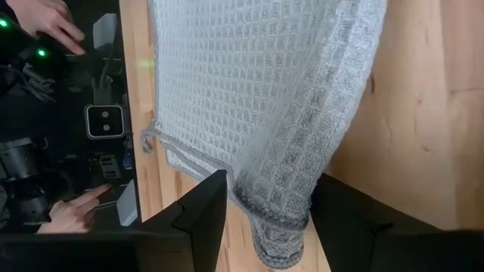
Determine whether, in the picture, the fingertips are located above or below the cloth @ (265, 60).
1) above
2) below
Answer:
2
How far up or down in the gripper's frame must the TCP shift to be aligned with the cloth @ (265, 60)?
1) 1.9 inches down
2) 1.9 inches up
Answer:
2
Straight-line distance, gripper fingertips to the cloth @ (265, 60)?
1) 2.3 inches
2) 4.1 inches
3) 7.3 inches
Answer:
1
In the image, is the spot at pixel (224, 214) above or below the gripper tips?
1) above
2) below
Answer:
2
